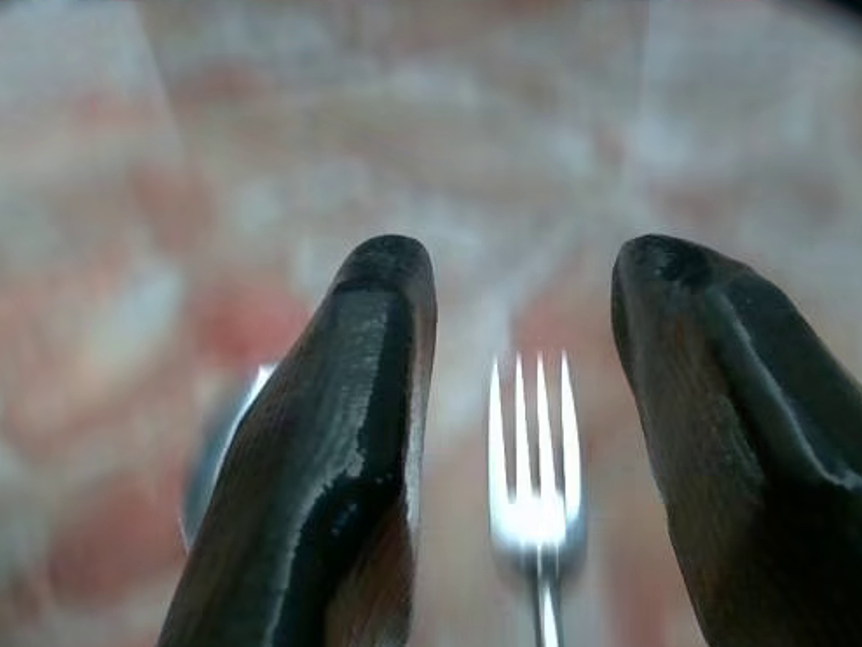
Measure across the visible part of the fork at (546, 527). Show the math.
Physical span ≈ 2.2 cm
Edges: (491, 530), (583, 526)
Span in the image = √((583 - 491)² + (530 - 526)²) = 92 px
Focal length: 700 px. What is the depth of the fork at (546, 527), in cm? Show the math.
Distance from the camera = focal length · physical span / span in the image = 700 · 2.2 / 92 = 16.7 cm
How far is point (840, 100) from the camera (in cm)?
36.3
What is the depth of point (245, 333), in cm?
24.4
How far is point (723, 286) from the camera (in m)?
0.073
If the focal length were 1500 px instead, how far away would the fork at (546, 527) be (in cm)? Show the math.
Distance from the camera = focal length · physical span / span in the image = 1500 · 2.2 / 92 = 35.9 cm
